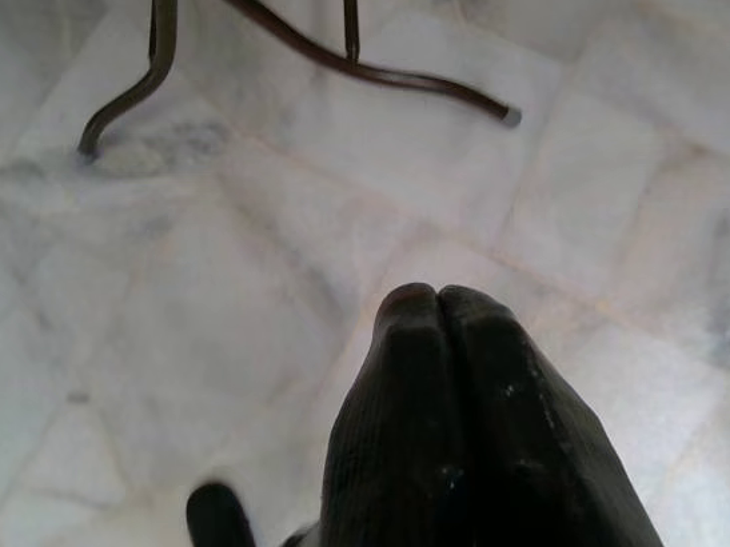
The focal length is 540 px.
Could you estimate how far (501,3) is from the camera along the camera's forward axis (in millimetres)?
804

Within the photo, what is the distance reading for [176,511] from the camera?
68.5 cm

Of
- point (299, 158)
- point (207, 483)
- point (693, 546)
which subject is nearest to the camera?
point (693, 546)

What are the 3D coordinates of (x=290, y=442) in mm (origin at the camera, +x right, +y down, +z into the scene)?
(-93, 212, 679)

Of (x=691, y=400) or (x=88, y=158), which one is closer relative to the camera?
(x=691, y=400)

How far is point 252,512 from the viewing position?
0.667 meters

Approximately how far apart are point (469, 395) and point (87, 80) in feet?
3.257

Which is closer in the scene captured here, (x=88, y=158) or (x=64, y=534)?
(x=64, y=534)

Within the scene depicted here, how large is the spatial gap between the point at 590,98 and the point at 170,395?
699mm

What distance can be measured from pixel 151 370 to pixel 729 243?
761mm

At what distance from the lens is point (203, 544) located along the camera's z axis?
552mm

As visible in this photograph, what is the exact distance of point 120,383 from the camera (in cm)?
73.6

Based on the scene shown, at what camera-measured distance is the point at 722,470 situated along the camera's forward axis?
0.594 metres

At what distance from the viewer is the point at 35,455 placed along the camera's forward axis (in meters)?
0.735

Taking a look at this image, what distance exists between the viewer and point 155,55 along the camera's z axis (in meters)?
0.627

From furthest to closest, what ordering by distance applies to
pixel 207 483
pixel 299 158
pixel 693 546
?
pixel 299 158 → pixel 207 483 → pixel 693 546

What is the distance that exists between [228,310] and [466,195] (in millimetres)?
356

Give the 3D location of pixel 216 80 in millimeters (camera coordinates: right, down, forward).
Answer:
(-228, -298, 831)

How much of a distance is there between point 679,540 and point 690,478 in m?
0.069

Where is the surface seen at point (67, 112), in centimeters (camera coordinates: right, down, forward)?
(-48.0, -26.0, 87.4)

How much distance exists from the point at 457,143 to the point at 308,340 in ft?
1.102

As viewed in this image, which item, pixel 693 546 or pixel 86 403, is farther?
pixel 86 403

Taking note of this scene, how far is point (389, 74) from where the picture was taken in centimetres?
64.2
